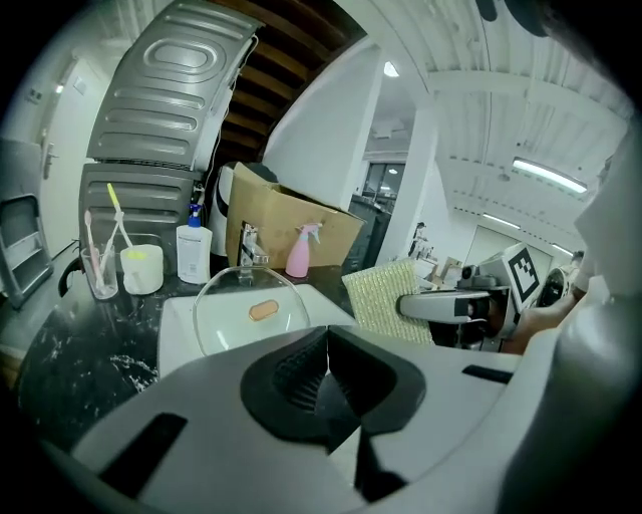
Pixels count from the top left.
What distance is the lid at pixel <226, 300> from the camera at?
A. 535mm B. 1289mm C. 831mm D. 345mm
D. 345mm
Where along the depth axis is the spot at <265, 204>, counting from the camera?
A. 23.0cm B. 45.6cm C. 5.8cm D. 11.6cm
B. 45.6cm
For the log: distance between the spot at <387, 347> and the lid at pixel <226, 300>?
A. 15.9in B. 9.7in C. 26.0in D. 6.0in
A. 15.9in
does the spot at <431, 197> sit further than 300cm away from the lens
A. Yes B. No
A. Yes
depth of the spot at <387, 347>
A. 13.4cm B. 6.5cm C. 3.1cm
B. 6.5cm
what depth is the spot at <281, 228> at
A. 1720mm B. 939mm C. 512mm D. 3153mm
C. 512mm
